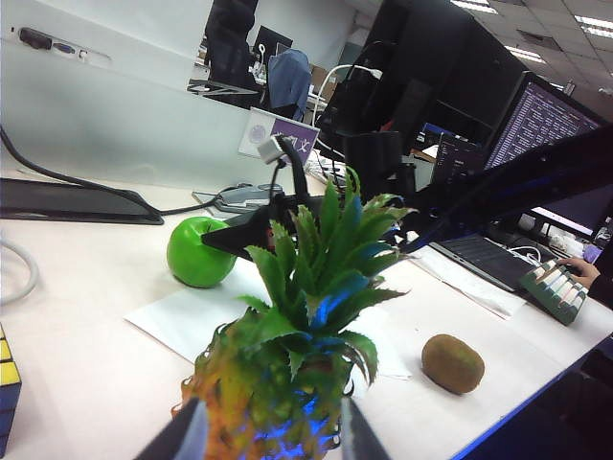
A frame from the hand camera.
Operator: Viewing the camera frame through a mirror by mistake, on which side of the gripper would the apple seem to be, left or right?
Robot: right
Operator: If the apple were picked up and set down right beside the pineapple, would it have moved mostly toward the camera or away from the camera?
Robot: toward the camera
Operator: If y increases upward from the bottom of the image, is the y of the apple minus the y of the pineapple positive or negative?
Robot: positive
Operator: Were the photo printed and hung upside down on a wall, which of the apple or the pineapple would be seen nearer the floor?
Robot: the apple
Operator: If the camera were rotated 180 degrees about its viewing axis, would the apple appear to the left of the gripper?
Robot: no
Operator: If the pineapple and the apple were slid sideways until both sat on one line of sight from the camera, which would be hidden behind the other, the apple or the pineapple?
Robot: the apple
